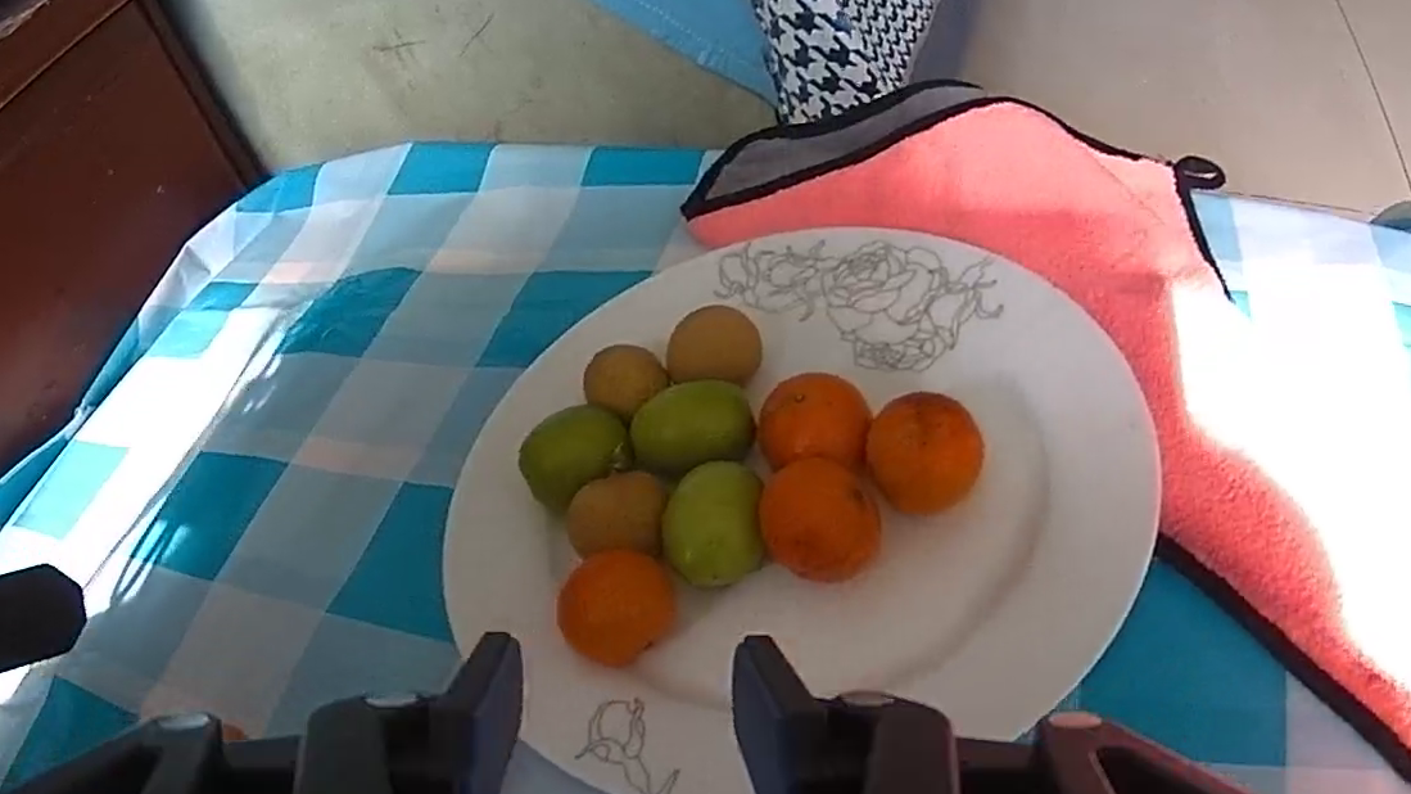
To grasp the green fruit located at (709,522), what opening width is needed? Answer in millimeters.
25
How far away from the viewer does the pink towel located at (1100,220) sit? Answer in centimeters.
27
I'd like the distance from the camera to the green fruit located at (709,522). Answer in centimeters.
24
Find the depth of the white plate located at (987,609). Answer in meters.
0.22
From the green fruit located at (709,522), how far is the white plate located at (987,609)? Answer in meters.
0.07
